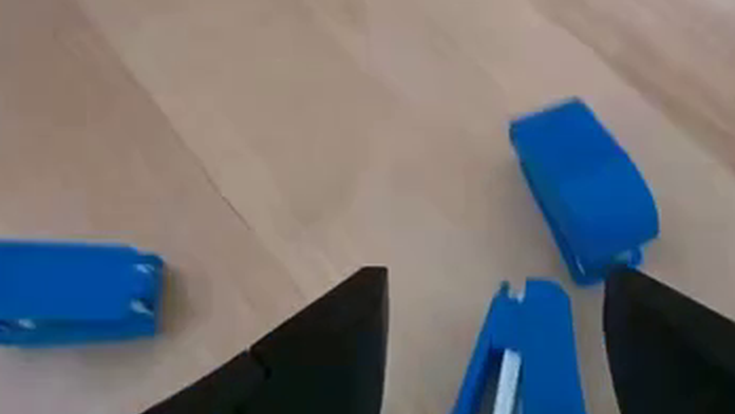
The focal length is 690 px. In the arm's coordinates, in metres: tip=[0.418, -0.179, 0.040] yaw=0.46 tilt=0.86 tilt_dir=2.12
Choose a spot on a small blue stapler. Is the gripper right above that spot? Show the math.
Small blue stapler: at (520, 389)
Spot straight below the gripper: (496, 341)
Error right in the picture ≈ 0.005 m
Error up in the picture ≈ -0.009 m
Picture right, in the arm's axes = (cos(yaw), sin(yaw)) = (cos(0.46), sin(0.46)) = (0.896, 0.444)
Picture up, in the arm's axes = (-sin(yaw), cos(yaw)) = (-0.444, 0.896)
Move = error right * picture right + error up * picture up = 0.005 * (0.896, 0.444) + (-0.009) * (-0.444, 0.896) = (0.008, -0.006) m
Target = tip + move = (0.418, -0.179) + (0.008, -0.006) = (0.426, -0.185) m
Distance to move = sqrt(0.008^2 + (-0.006)^2) = 0.010 m
Lined up (within 0.02 m)? 0.010 < 0.02, so yes
